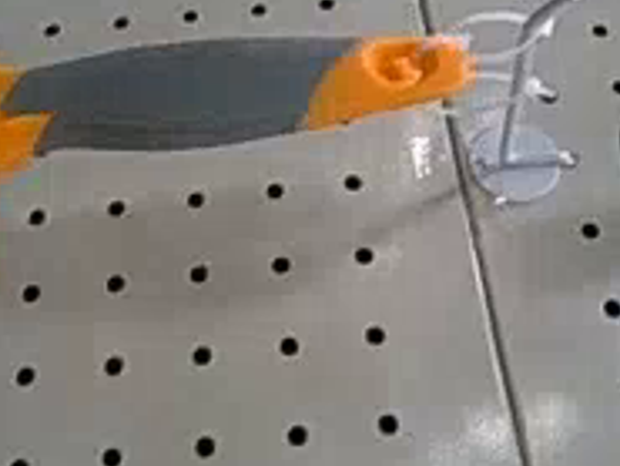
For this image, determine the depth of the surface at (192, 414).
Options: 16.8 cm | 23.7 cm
23.7 cm
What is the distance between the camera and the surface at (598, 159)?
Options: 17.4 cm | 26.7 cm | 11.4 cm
26.7 cm
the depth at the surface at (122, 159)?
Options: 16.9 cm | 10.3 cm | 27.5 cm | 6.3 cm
27.5 cm
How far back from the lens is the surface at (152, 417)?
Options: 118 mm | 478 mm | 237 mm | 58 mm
237 mm
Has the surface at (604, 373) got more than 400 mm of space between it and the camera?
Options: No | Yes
No
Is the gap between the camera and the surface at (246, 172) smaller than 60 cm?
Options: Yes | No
Yes
